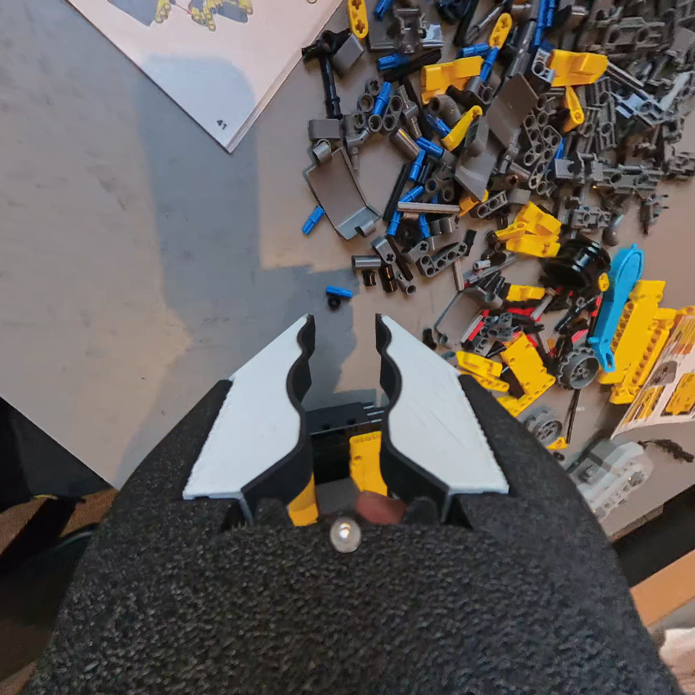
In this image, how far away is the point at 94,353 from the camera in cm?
15.8

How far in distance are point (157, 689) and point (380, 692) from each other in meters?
0.028

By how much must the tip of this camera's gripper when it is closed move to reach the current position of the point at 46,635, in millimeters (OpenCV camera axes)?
(-263, 267, 103)

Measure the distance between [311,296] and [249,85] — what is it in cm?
10.2

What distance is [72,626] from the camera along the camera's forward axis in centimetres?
4.4

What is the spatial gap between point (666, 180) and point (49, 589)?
0.582 m

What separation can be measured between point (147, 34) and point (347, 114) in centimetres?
8.7

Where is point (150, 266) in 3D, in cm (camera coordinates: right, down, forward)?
(-10.2, -4.2, 15.0)

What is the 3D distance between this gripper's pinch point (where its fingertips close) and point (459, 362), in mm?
112

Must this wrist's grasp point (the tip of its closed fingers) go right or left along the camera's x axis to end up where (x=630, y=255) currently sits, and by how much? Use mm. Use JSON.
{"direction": "right", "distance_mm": 214}

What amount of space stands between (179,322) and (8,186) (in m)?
0.085

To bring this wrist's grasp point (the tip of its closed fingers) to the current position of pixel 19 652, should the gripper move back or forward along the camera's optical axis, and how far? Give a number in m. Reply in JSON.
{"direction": "forward", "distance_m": 0.101}

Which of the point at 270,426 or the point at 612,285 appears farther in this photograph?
the point at 612,285

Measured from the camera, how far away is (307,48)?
13.1 centimetres

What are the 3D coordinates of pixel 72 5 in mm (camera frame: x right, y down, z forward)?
(-106, -131, 112)

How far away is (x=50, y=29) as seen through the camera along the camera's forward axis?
0.113m

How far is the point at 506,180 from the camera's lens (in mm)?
174

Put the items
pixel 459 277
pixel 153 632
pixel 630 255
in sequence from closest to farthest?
pixel 153 632
pixel 459 277
pixel 630 255

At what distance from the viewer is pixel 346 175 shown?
0.507 feet

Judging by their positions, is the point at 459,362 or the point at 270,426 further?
the point at 459,362

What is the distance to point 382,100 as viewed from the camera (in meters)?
0.146

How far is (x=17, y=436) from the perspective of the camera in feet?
0.774

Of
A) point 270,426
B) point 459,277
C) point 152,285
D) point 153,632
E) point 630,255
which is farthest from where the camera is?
point 630,255

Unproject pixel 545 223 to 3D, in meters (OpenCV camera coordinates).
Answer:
(0.131, -0.081, 0.192)

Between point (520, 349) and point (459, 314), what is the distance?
0.064m

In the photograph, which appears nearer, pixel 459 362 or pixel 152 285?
pixel 152 285

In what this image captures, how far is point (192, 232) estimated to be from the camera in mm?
150
